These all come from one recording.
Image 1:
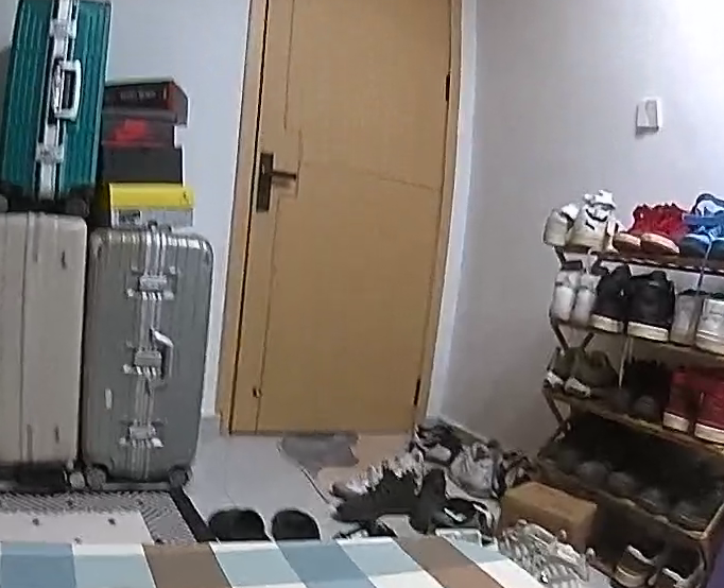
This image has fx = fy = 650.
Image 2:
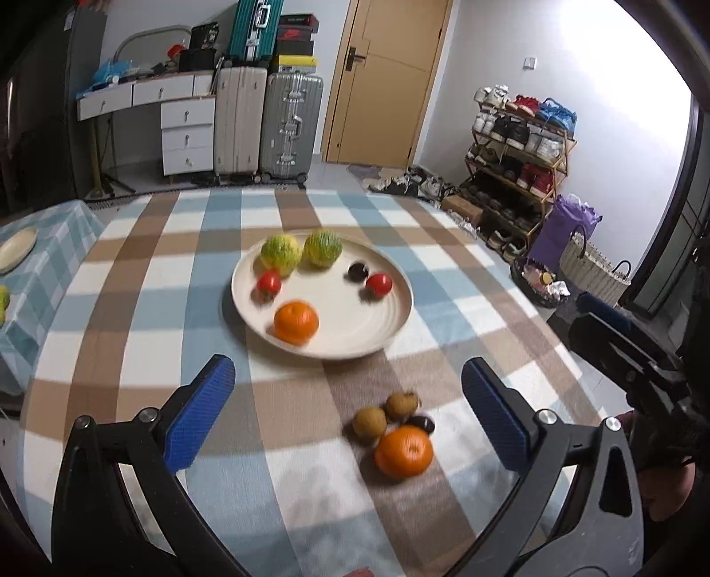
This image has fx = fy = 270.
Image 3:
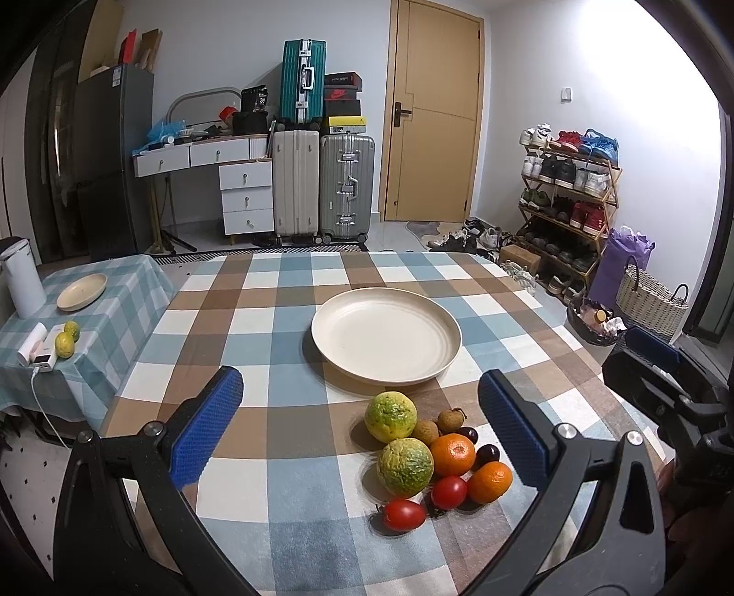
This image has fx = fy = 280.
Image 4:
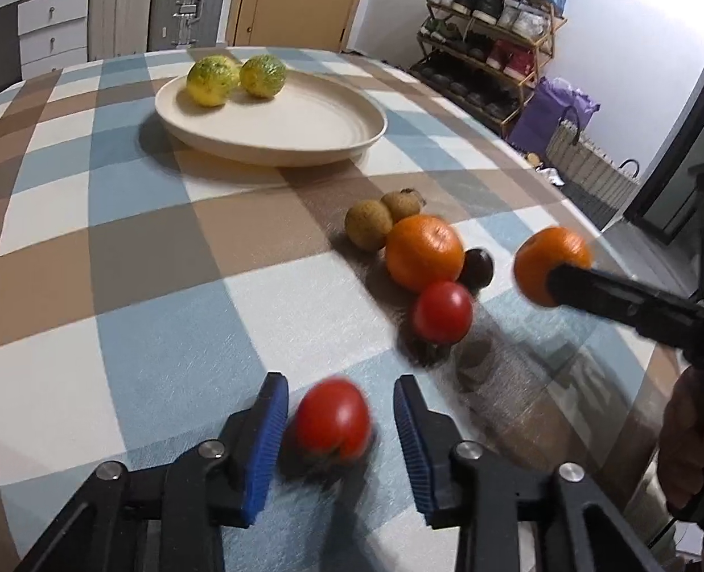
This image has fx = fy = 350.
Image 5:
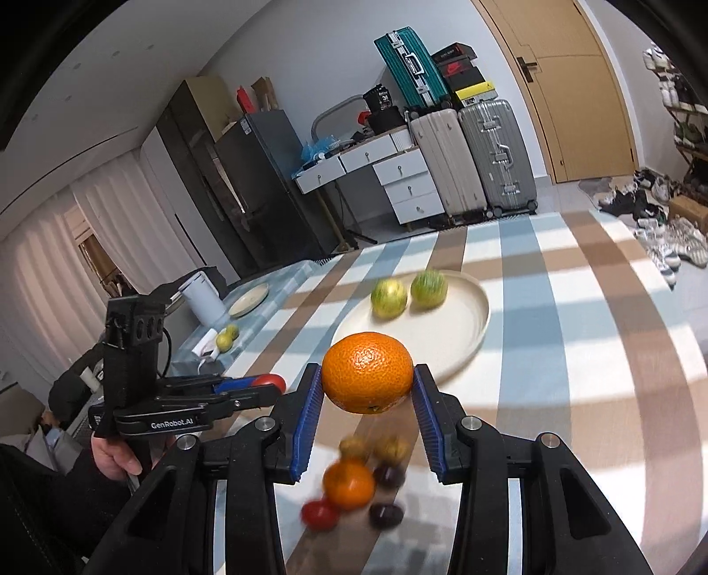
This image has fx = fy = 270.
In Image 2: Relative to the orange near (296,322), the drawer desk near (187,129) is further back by 1.23 metres.
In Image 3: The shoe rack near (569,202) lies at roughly 1.68 metres from the camera.
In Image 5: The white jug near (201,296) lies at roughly 1.22 metres from the camera.
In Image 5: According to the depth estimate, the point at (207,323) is 1.27 metres from the camera.
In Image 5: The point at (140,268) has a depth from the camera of 2.83 metres.
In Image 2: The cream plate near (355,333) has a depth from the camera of 0.34 metres.
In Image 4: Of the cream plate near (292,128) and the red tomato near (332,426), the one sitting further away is the cream plate.
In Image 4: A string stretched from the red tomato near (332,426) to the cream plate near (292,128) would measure 0.31 metres.
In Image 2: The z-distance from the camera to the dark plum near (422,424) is 0.23 metres.
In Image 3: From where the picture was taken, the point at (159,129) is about 1.78 metres away.
